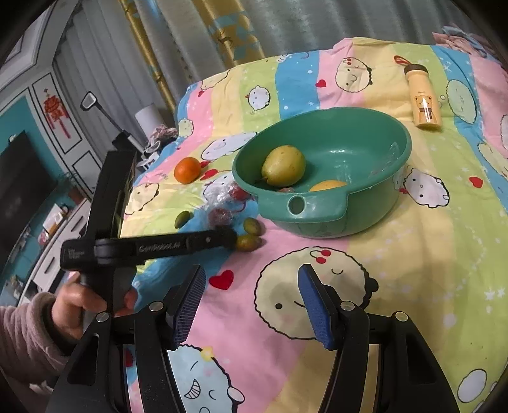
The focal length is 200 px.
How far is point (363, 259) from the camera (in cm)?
15.5
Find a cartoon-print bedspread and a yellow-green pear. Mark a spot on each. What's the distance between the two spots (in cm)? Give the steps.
Cartoon-print bedspread: at (413, 254), depth ~ 13.3 cm
Yellow-green pear: at (283, 165), depth ~ 24.7 cm
Difference in the image plane ~ 14.8 cm
Depth difference = 24.7 - 13.3 = 11.4 cm
Total distance = sqrt(difference in the image plane**2 + depth difference**2) = sqrt(14.8**2 + 11.4**2) = 18.7 cm
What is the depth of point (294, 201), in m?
0.137
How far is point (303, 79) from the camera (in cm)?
40.2
